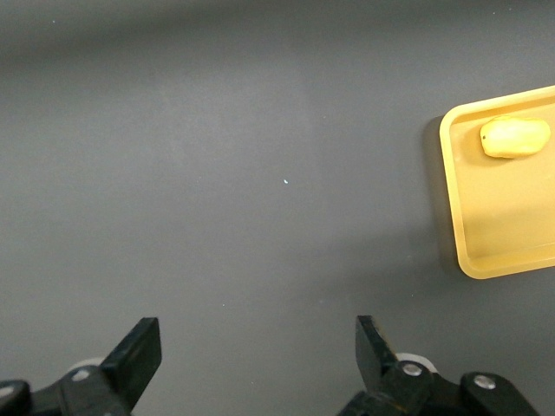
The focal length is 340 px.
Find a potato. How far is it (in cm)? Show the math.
Location: (509, 136)
Edges: (515, 117), (515, 157)
Size in the image = 157 - 117 = 40 px
Physical size ≈ 5.7 cm
Depth = focal length × physical size / size in the image = 340 × 5.7 / 40 = 48.5 cm
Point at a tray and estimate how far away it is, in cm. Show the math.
Location: (501, 198)
Edges: (495, 98), (520, 271)
Size in the image = √((520 - 495)² + (271 - 98)²) = 175 px
Physical size ≈ 26.4 cm
Depth = focal length × physical size / size in the image = 340 × 26.4 / 175 = 51.3 cm
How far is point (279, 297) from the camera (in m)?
0.552
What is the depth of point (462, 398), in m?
0.098
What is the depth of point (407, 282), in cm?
54.4
